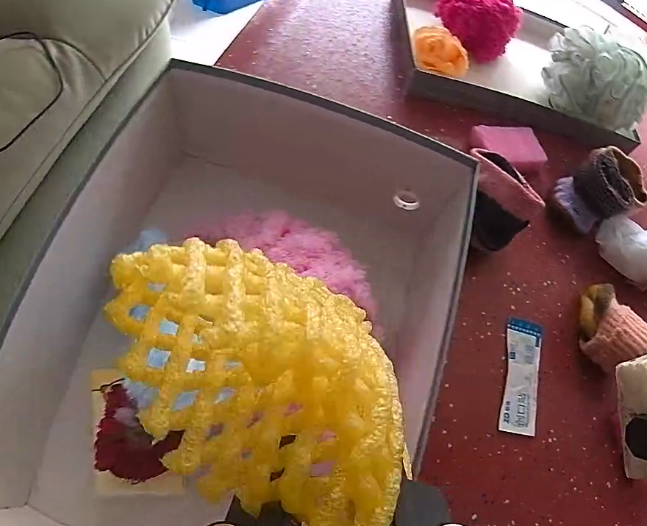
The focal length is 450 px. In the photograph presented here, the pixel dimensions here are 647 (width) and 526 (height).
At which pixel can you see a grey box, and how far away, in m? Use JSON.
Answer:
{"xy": [448, 299], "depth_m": 0.205}

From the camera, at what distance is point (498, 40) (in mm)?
407

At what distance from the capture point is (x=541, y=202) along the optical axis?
295mm

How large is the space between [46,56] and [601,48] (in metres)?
0.631

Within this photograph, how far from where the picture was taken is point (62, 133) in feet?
1.670

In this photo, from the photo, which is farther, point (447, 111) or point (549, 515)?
point (447, 111)

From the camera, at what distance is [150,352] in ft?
0.252

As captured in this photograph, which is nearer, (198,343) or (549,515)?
(198,343)

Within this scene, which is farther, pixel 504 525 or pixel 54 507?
pixel 504 525

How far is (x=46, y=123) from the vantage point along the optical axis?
1.560 ft

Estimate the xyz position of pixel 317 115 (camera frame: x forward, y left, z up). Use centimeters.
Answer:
(24.8, 0.3, 8.4)

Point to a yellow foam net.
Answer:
(262,374)

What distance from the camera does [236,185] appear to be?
0.321 meters

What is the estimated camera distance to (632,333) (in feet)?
0.887

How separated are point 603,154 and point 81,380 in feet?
1.389

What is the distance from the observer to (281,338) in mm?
77

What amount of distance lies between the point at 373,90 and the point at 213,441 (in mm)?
380

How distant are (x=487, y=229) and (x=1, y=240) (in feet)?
1.812

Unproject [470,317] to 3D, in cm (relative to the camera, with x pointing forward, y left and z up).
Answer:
(31.1, -10.5, -3.7)
